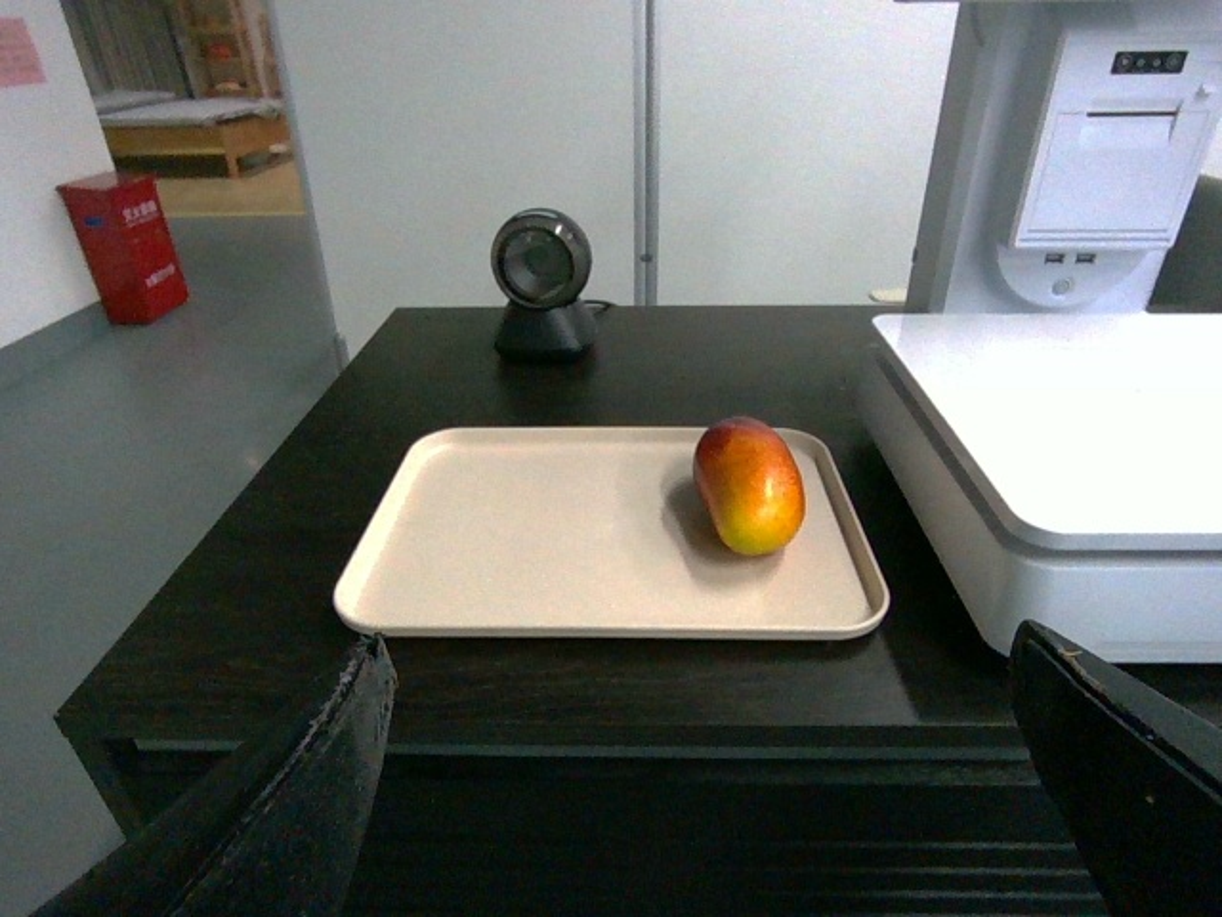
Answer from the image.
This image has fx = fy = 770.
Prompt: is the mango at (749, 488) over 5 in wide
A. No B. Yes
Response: A

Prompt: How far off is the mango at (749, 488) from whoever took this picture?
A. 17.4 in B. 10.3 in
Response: A

